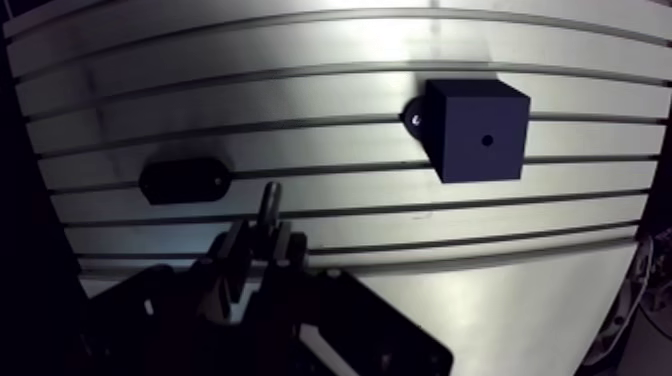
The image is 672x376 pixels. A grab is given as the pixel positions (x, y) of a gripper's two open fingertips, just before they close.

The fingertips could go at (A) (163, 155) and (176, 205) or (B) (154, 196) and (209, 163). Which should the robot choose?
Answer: A

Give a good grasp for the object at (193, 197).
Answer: [[166, 146], [193, 213]]

